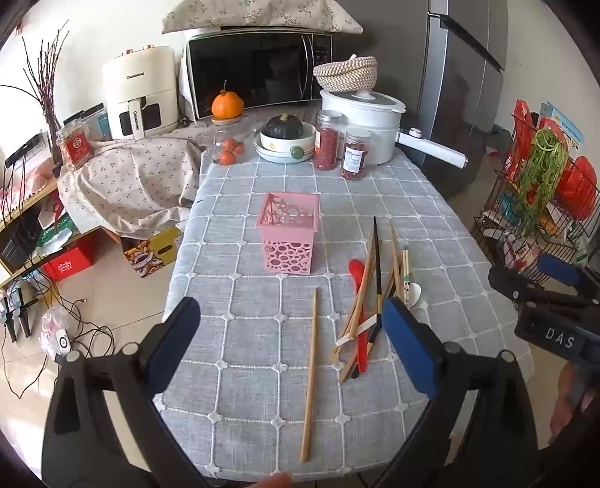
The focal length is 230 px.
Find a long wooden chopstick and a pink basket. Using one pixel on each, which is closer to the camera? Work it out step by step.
Long wooden chopstick: at (311, 365), depth ≈ 24.2 cm
Pink basket: at (288, 217), depth ≈ 35.1 cm
Comparison: 24.2 < 35.1
Closer to the camera: long wooden chopstick
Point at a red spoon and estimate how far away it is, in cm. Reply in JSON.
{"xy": [355, 266], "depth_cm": 34.9}
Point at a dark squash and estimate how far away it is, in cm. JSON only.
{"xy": [284, 126], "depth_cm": 53.7}
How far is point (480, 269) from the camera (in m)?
0.328
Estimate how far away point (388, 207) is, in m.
0.461
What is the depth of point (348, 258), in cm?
36.7
